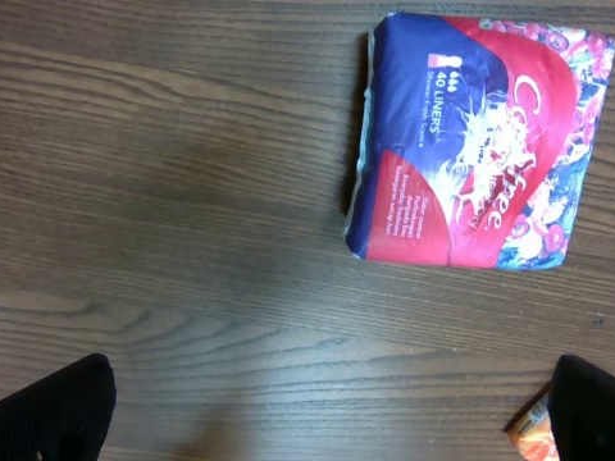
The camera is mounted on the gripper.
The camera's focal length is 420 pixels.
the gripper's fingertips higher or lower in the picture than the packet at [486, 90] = lower
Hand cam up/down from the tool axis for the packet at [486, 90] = up
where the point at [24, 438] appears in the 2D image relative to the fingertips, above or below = below
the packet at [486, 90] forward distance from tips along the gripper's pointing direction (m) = 0.148
